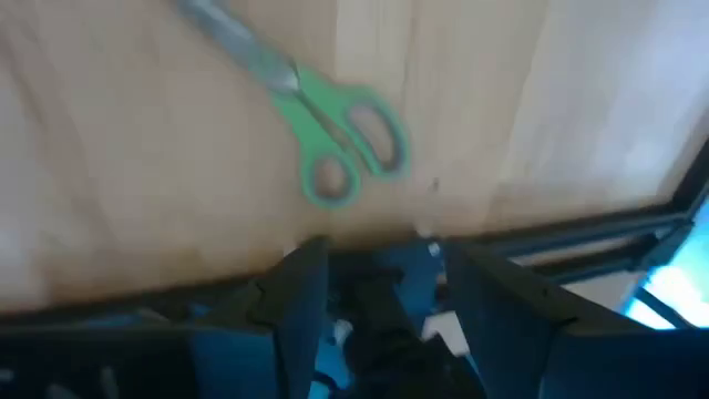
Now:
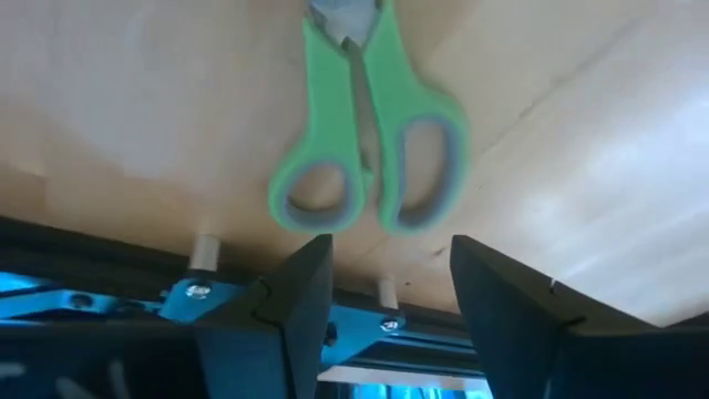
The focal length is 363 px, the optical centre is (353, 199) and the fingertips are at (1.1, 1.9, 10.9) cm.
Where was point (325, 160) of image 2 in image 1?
[322, 156]
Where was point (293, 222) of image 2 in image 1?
[331, 204]
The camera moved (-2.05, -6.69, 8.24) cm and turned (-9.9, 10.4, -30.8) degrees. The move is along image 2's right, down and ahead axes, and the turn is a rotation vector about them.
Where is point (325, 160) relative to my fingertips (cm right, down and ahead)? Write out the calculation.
In image 1: (322, 156)
Lens distortion: small
Corrected for the turn = (322, 156) rotated by (9.9, -10.4, 30.8) degrees = (300, 63)
Shift in y = 63 - 160 = -97 px
Pixels from centre = 63 - 199 = -136 px
Depth = (focal length * move down - pixels from centre * move ahead) / shift = (363 * (-6.69) - (-136) * 8.24) / (-97) = (-2428.47 - (-1120.64)) / (-97) = -1307.83 / (-97) = 13.5 cm
Right of the camera = (x - centre x) * depth / focal length = (325 - 353) * 13.5 / 363 = -1.0 cm
Down from the camera = (y - centre y) * depth / focal length = (160 - 199) * 13.5 / 363 = -1.5 cm
From the fingertips = (right, down, depth) - fingertips = (-1.0, -1.5, 13.5) - (1.1, 1.9, 10.9) = (-2.1, -3.4, 2.6) cm
Would closing now pinch that exact spot? no
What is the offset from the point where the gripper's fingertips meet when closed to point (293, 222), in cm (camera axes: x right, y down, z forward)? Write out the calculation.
In image 1: (331, 204)
Lens distortion: small
Corrected for the turn = (331, 204) rotated by (9.9, -10.4, 30.8) degrees = (283, 112)
Shift in y = 112 - 222 = -110 px
Pixels from centre = 112 - 199 = -87 px
Depth = (focal length * move down - pixels from centre * move ahead) / shift = (363 * (-6.69) - (-87) * 8.24) / (-110) = (-2428.47 - (-716.88)) / (-110) = -1711.59 / (-110) = 15.6 cm
Right of the camera = (x - centre x) * depth / focal length = (293 - 353) * 15.6 / 363 = -2.6 cm
Down from the camera = (y - centre y) * depth / focal length = (222 - 199) * 15.6 / 363 = 1.0 cm
From the fingertips = (right, down, depth) - fingertips = (-2.6, 1.0, 15.6) - (1.1, 1.9, 10.9) = (-3.7, -0.9, 4.7) cm
Would closing now pinch that exact spot? no
